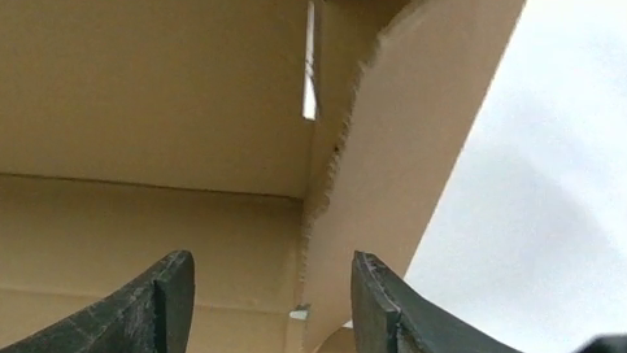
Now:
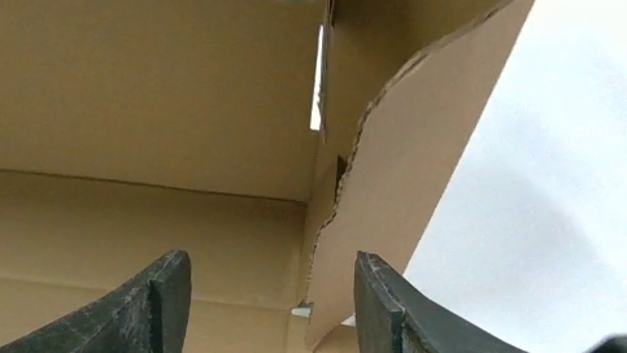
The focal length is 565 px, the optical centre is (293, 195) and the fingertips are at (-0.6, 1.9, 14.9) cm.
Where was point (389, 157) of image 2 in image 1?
[386, 136]
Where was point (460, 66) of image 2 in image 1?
[464, 24]
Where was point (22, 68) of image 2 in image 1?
out of view
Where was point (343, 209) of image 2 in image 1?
[337, 197]
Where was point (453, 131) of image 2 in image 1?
[462, 108]
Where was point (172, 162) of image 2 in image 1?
[159, 159]
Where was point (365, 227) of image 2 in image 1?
[362, 220]
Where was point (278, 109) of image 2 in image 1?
[268, 95]
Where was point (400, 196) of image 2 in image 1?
[403, 184]
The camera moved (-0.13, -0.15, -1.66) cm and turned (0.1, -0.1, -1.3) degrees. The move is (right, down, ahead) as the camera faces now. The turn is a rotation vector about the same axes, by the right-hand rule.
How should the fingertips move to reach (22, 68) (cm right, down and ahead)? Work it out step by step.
Same point in image 1: out of view, so can't triangulate
Depth ≈ 22.1 cm
Right of the camera = (x − centre x) × depth ÷ focal length = (22 − 293) × 22.1 ÷ 565 = -10.6 cm
Down from the camera = (y − centre y) × depth ÷ focal length = (68 − 195) × 22.1 ÷ 565 = -5.0 cm
From the fingertips = (right, down, depth) − fingertips = (-10.6, -5.0, 22.1) − (-0.6, 1.9, 14.9) = (-10.0, -6.9, 7.2) cm
Between the fingers? no
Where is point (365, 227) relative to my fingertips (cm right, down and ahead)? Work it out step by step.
Same point in image 1: (362, 220)
Lens distortion: small
Without the rotation = (362, 220) rotated by (-0.1, 0.1, 1.3) degrees = (362, 223)
Disparity in y = 223 − 227 = -4 px, too small to triangulate
Depth ≈ 17.5 cm
Right of the camera = (x − centre x) × depth ÷ focal length = (365 − 293) × 17.5 ÷ 565 = 2.2 cm
Down from the camera = (y − centre y) × depth ÷ focal length = (227 − 195) × 17.5 ÷ 565 = 1.0 cm
From the fingertips = (right, down, depth) − fingertips = (2.2, 1.0, 17.5) − (-0.6, 1.9, 14.9) = (2.8, -0.9, 2.6) cm
Between the fingers? no
